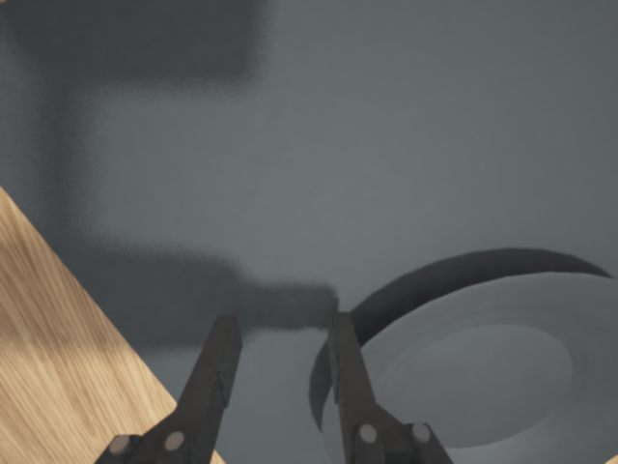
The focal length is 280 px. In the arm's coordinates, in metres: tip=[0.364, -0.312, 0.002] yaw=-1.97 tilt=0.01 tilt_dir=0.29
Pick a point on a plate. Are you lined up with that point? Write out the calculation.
Plate: pixel (503, 371)
Going straight down, the gripper lands at: (285, 314)
Offset right in the picture ≈ 0.121 m
Offset up in the picture ≈ -0.041 m
Picture right, in the arm's axes = (cos(yaw), sin(yaw)) = (cos(-1.97), sin(-1.97)) = (-0.389, -0.921)
Picture up, in the arm's axes = (-sin(yaw), cos(yaw)) = (0.921, -0.389)
Move = offset right × picture right + offset up × picture up = 0.121 × (-0.389, -0.921) + (-0.041) × (0.921, -0.389) = (-0.085, -0.095) m
Goal = tip + move = (0.364, -0.312) + (-0.085, -0.095) = (0.279, -0.407) m
Distance to move = √((-0.085)² + (-0.095)²) = 0.127 m
Lined up (within 0.02 m)? 0.127 ≥ 0.02, so no
